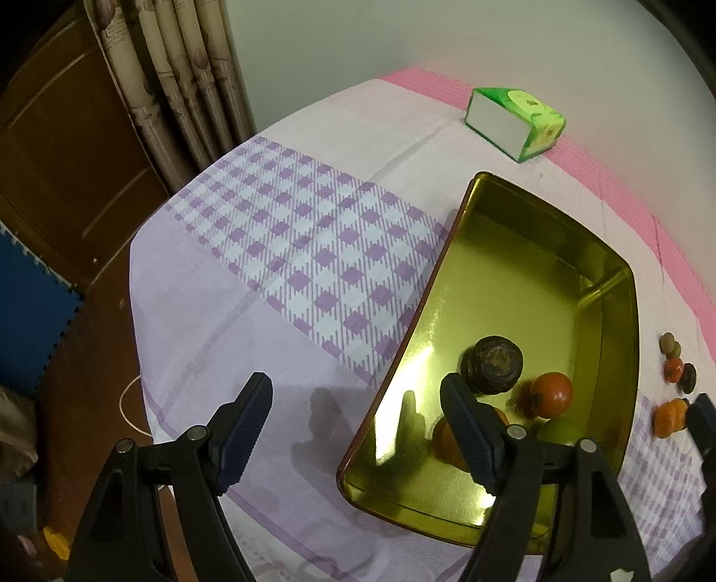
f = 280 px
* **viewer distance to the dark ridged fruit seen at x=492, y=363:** 0.149 metres
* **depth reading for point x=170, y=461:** 0.059 metres
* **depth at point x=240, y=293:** 0.189 metres
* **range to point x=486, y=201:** 0.202 metres
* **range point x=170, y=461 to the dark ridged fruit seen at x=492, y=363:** 0.165 metres
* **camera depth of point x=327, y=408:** 0.159 metres
